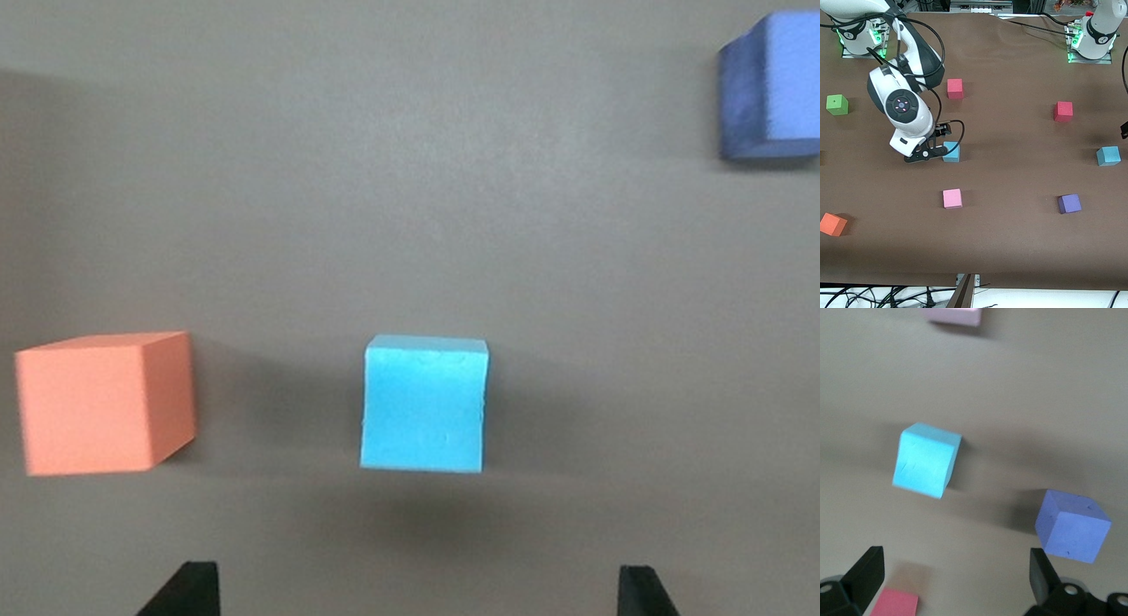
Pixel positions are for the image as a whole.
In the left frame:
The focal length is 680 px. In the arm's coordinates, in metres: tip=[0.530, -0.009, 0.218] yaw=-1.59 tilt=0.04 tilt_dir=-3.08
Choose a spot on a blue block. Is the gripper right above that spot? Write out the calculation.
Blue block: pixel (426, 406)
Spot straight below the gripper: (442, 408)
Offset right in the picture: about -0.008 m
Offset up in the picture: about 0.002 m
Picture right, in the arm's axes = (cos(yaw), sin(yaw)) = (cos(-1.59), sin(-1.59)) = (-0.019, -1.000)
Picture up, in the arm's axes = (-sin(yaw), cos(yaw)) = (1.000, -0.019)
Move = offset right * picture right + offset up * picture up = -0.008 * (-0.019, -1.000) + 0.002 * (1.000, -0.019) = (0.002, 0.008) m
Target = tip + move = (0.530, -0.009) + (0.002, 0.008) = (0.532, -0.001) m
Distance to move = sqrt(0.002^2 + 0.008^2) = 0.008 m
Lined up (within 0.02 m)? 0.008 < 0.02, so yes
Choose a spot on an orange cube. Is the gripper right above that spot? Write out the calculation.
Orange cube: pixel (102, 402)
Spot straight below the gripper: (442, 408)
Offset right in the picture: about -0.166 m
Offset up in the picture: about 0.007 m
Picture right, in the arm's axes = (cos(yaw), sin(yaw)) = (cos(-1.59), sin(-1.59)) = (-0.019, -1.000)
Picture up, in the arm's axes = (-sin(yaw), cos(yaw)) = (1.000, -0.019)
Move = offset right * picture right + offset up * picture up = -0.166 * (-0.019, -1.000) + 0.007 * (1.000, -0.019) = (0.010, 0.166) m
Target = tip + move = (0.530, -0.009) + (0.010, 0.166) = (0.540, 0.157) m
Distance to move = sqrt(0.010^2 + 0.166^2) = 0.166 m
Lined up (within 0.02 m)? 0.166 >= 0.02, so no
